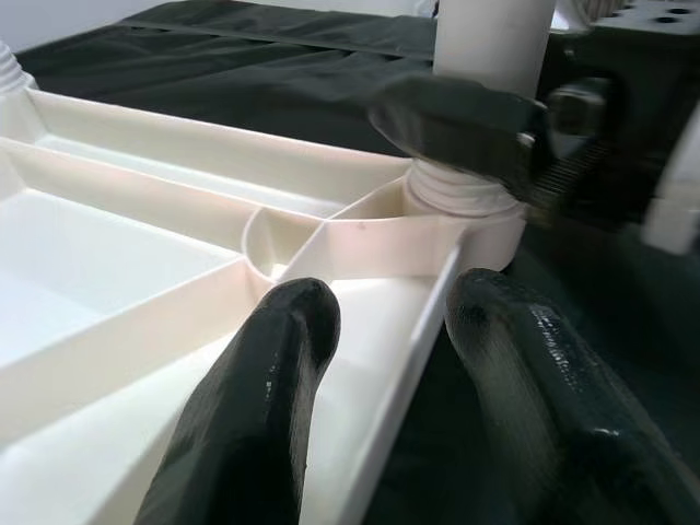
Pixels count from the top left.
the corner socket located at (465, 207) depth: 16.2 cm
the point at (37, 370) distance from viewpoint: 13.9 cm
lens-to-point at (185, 372) distance: 15.9 cm
range offset the point at (83, 312) behind the point at (45, 427): 4.2 cm
the point at (218, 248) camera distance: 21.0 cm
the point at (608, 144) z distance from camera: 11.5 cm
